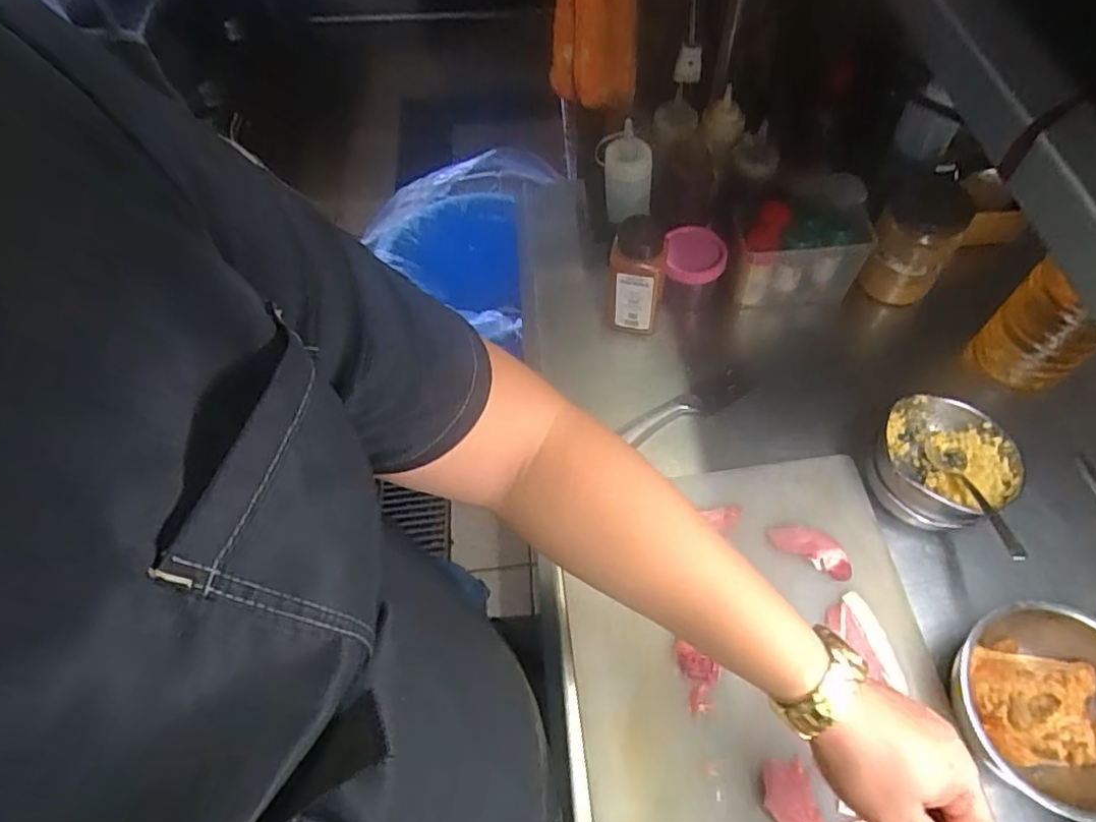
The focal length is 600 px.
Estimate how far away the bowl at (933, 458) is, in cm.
66.5
